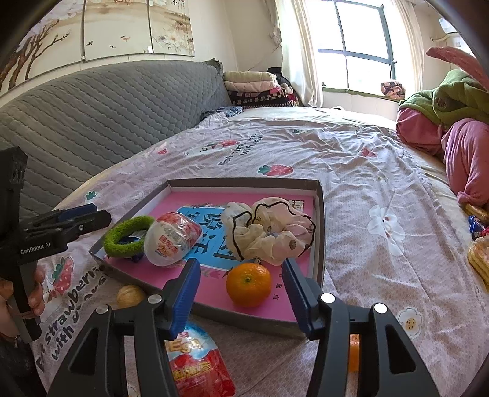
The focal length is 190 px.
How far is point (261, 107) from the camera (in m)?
1.660
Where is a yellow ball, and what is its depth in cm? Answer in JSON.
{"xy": [130, 295], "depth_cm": 15.6}
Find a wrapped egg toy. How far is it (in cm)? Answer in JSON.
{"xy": [173, 240], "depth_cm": 19.4}
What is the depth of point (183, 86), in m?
1.066
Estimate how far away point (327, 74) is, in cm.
224.3
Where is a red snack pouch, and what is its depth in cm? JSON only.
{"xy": [196, 363], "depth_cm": 8.5}
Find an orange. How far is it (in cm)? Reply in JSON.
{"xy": [248, 285], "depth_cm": 14.4}
